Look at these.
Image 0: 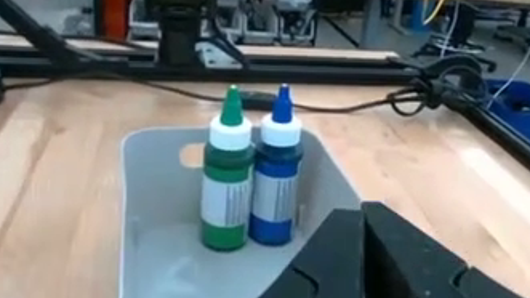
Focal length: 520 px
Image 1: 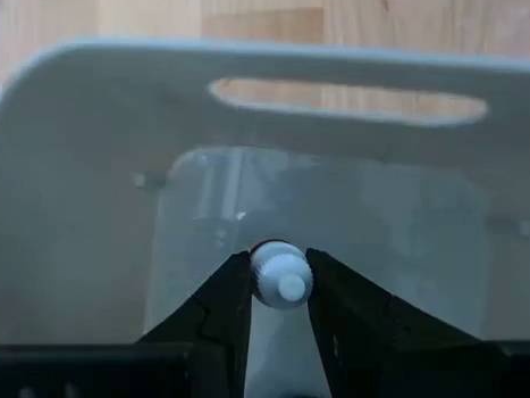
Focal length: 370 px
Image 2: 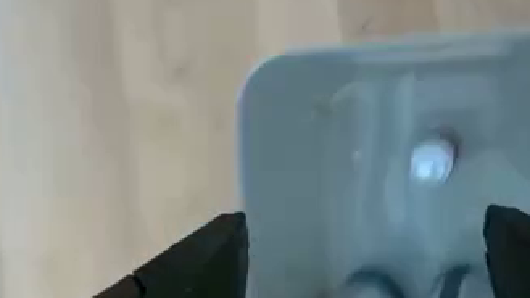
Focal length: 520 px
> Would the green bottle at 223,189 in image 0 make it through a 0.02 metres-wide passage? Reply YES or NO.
NO
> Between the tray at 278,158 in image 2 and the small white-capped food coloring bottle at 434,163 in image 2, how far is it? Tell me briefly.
They're about 0.072 metres apart.
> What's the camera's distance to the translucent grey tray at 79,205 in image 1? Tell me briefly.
Approximately 0.102 metres.
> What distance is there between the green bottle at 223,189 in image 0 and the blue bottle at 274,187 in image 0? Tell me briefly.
~0.036 metres
